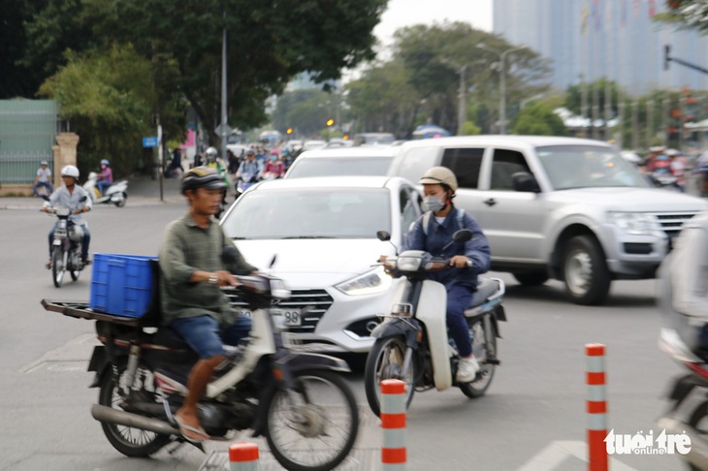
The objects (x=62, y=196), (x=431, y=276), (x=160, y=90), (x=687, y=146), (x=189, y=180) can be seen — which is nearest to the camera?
(x=189, y=180)

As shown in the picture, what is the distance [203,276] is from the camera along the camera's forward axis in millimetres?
6074

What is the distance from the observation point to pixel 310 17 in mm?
47250

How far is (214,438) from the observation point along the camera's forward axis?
20.1 ft

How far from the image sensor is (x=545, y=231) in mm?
13789

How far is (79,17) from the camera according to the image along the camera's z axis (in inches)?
2030

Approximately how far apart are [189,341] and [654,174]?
21.9m

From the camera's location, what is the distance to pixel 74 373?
31.0 ft

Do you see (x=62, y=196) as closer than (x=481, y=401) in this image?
No

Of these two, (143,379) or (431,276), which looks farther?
(431,276)

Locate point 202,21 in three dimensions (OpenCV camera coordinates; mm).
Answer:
(-6166, -8687, 47844)

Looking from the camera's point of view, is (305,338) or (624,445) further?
(305,338)

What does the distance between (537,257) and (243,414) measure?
8.36 meters

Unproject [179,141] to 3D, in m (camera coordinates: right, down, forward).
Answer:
(-9.34, -5.02, 63.16)

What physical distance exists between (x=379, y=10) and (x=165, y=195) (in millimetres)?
11506

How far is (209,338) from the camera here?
20.1 feet

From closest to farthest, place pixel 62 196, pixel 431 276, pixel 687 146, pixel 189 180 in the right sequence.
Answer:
pixel 189 180
pixel 431 276
pixel 62 196
pixel 687 146

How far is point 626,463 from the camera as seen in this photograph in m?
6.34

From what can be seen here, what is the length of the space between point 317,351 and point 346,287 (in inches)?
22.3

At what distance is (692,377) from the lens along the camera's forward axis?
5.38 m

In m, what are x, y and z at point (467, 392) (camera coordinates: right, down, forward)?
(0.79, 1.08, 8.14)

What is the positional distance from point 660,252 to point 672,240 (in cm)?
22

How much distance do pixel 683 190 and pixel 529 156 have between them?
13368mm
